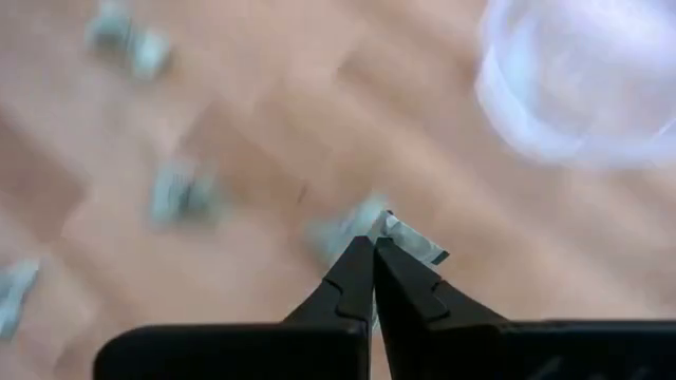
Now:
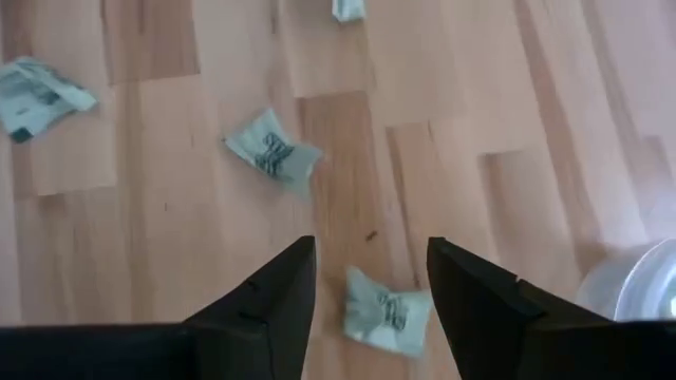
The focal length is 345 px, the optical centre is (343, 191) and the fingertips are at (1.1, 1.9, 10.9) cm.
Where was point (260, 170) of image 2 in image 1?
[183, 210]
